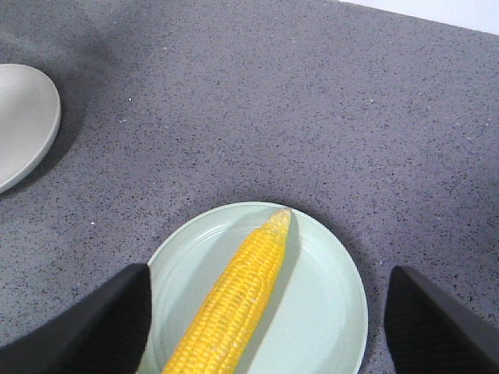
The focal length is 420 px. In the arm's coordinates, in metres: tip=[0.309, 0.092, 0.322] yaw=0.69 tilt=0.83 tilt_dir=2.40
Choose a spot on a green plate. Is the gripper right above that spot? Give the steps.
Green plate: at (301, 360)
Going straight down, the gripper lands at: (312, 361)
Gap right in the picture ≈ -0.009 m
Gap up in the picture ≈ 0.001 m
Picture right, in the arm's axes = (cos(yaw), sin(yaw)) = (cos(0.69), sin(0.69)) = (0.771, 0.637)
Picture up, in the arm's axes = (-sin(yaw), cos(yaw)) = (-0.637, 0.771)
Move = gap right × picture right + gap up × picture up = -0.009 × (0.771, 0.637) + 0.001 × (-0.637, 0.771) = (-0.008, -0.005) m
New position = tip + move = (0.309, 0.092) + (-0.008, -0.005) = (0.301, 0.087) m
Length of the move = √((-0.008)² + (-0.005)²) = 0.009 m
Lined up (within 0.02 m)? 0.009 < 0.02, so yes
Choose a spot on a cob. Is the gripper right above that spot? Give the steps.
Cob: at (197, 373)
Going straight down, the gripper lands at: (312, 361)
Gap right in the picture ≈ -0.079 m
Gap up in the picture ≈ -0.011 m
Picture right, in the arm's axes = (cos(yaw), sin(yaw)) = (cos(0.69), sin(0.69)) = (0.771, 0.637)
Picture up, in the arm's axes = (-sin(yaw), cos(yaw)) = (-0.637, 0.771)
Move = gap right × picture right + gap up × picture up = -0.079 × (0.771, 0.637) + (-0.011) × (-0.637, 0.771) = (-0.054, -0.059) m
New position = tip + move = (0.309, 0.092) + (-0.054, -0.059) = (0.255, 0.033) m
Length of the move = √((-0.054)² + (-0.059)²) = 0.080 m
Lined up (within 0.02 m)? 0.080 ≥ 0.02, so no
